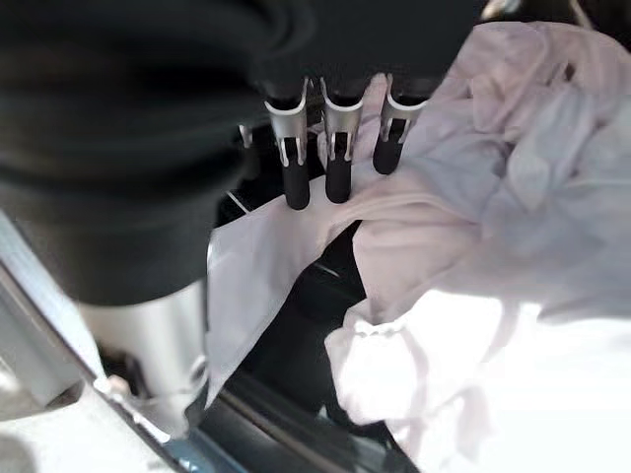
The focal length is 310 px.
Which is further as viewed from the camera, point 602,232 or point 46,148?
point 602,232

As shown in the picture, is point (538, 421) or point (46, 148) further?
point (538, 421)

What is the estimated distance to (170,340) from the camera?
7.4cm

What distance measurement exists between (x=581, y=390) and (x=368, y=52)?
0.444ft

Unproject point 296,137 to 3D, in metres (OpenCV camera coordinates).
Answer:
(-0.002, -0.048, 0.131)

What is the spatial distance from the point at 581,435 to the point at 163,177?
154 mm

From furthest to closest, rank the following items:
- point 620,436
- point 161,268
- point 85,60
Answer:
point 620,436 → point 161,268 → point 85,60

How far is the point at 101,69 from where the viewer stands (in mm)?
39

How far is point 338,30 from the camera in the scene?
0.052 meters

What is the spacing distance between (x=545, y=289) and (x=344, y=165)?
101 mm

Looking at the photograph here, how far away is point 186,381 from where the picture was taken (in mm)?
85

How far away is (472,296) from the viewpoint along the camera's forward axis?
13.6 centimetres

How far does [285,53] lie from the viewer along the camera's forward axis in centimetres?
5.3

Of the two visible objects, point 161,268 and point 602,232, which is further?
point 602,232

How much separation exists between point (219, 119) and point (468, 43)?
0.201 metres

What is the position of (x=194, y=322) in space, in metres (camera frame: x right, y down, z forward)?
(-0.026, 0.018, 0.078)

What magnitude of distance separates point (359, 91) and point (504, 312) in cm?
10.7

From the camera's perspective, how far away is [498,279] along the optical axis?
5.30 inches

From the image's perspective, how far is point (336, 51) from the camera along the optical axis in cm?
5.6

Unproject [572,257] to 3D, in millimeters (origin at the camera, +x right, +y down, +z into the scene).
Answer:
(112, 3, 128)

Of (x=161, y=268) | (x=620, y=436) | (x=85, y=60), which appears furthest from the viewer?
(x=620, y=436)

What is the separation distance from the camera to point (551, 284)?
127 mm

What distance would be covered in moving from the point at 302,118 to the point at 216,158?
0.078 m
